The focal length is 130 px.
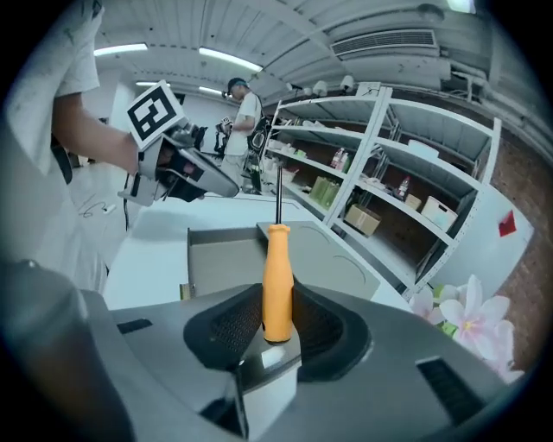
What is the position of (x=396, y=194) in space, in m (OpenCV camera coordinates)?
(0.960, -0.213, 0.830)

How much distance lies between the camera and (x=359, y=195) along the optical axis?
4.795ft

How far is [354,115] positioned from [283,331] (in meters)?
2.13

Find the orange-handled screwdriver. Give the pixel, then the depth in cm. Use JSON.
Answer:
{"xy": [278, 274], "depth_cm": 10.2}

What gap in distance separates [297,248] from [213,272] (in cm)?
15.2

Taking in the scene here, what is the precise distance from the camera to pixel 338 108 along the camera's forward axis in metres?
1.27

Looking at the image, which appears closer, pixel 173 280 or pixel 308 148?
pixel 173 280

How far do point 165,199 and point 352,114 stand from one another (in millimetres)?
2076

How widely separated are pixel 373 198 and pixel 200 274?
1.85 metres

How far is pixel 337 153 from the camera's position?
4.041 ft

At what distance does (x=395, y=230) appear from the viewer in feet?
3.99

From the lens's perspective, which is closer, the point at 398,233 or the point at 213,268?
the point at 213,268

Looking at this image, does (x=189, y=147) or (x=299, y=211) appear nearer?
(x=189, y=147)

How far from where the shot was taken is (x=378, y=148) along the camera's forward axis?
3.296 ft

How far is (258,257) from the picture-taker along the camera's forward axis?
0.811 feet

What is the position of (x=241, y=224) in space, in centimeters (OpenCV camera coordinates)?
(-9.4, 0.8, 33.7)

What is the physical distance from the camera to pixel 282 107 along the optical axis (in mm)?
1888

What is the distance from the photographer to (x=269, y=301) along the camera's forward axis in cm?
9.8
